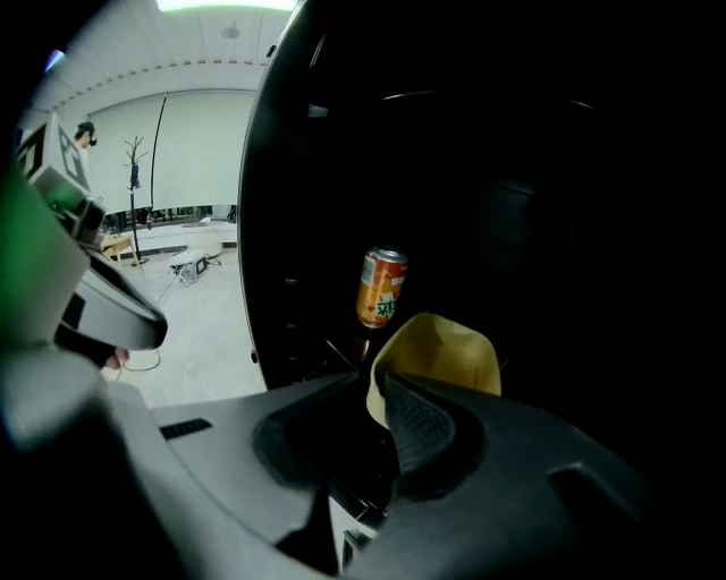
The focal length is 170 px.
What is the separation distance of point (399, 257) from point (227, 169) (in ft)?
9.924

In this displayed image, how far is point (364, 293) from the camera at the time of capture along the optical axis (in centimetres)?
23.1

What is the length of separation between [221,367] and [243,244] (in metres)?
0.887

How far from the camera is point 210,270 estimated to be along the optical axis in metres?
1.423

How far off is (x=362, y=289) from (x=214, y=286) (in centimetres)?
166.0

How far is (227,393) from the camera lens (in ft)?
1.786

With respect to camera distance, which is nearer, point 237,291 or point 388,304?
point 388,304

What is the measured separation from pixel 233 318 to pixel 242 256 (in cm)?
114.0

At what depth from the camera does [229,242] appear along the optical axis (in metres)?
2.034

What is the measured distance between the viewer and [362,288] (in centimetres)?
23.2

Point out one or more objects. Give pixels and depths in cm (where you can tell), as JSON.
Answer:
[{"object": "yellow container", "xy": [445, 350]}, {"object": "orange drink can", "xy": [382, 289], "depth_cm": 22.2}]

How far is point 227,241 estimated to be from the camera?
1982mm

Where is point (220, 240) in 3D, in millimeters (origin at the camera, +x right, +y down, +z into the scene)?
(-2003, -628, 1869)

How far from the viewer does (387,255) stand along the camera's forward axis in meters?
0.212

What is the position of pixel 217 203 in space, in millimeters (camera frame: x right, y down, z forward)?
(-2194, -1224, 1867)

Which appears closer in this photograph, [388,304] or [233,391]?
[388,304]

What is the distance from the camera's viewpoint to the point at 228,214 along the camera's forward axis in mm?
2014
